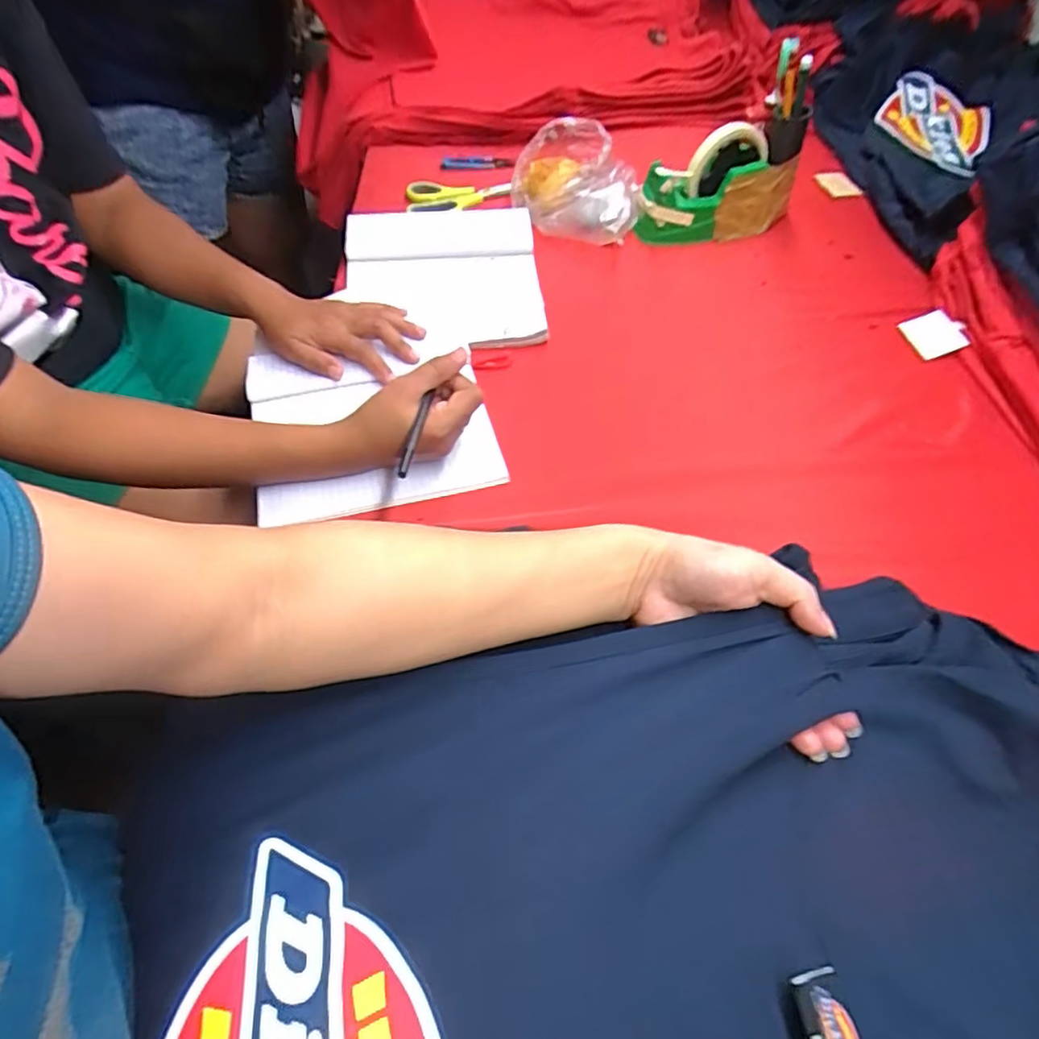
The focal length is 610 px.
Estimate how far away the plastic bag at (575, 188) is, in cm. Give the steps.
Endpoints: (574, 117), (575, 239)
Physical span ≈ 13.9 cm
Span in pixels = √((575 − 574)² + (239 − 117)²) = 122 px
Depth = focal length × physical span / span in pixels = 610 × 13.9 / 122 = 69.5 cm
